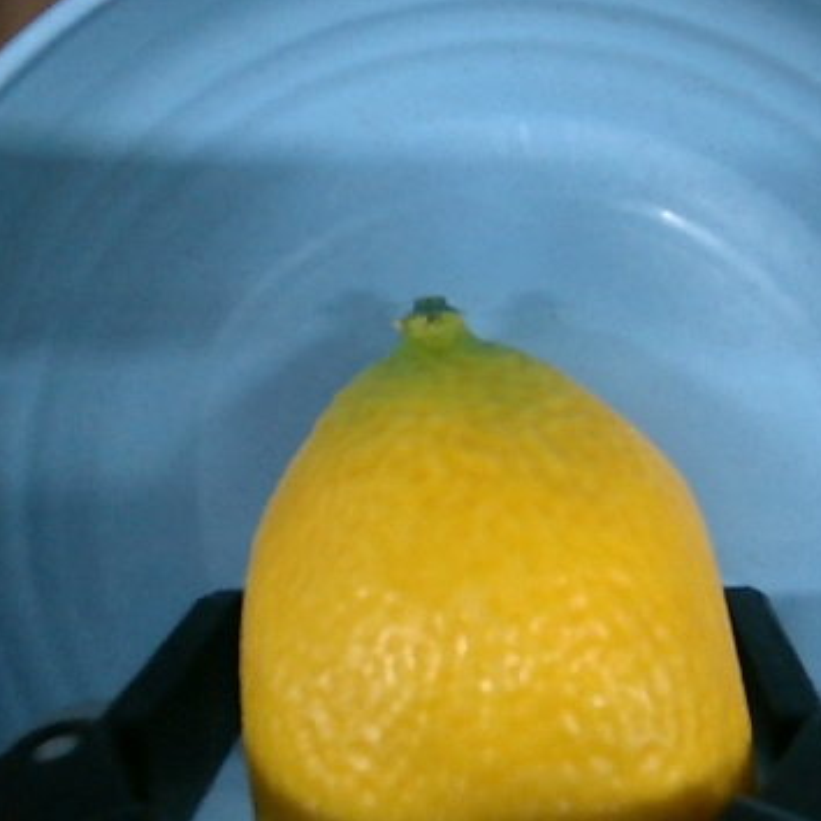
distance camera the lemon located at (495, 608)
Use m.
Estimated at 0.088 meters.

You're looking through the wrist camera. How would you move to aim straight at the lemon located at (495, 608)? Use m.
Move 0.005 meters right and 0.037 meters up to align with the lemon located at (495, 608).

